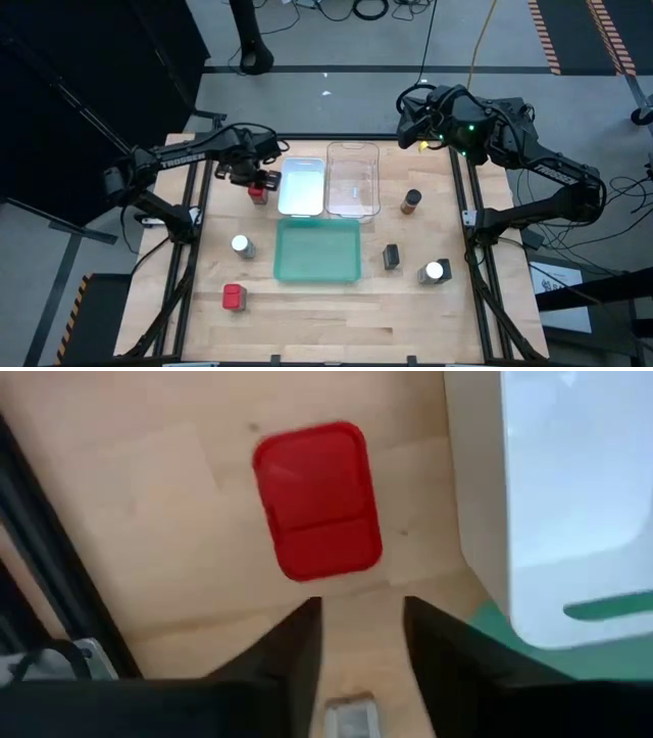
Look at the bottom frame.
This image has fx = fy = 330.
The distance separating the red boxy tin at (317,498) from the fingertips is six centimetres.
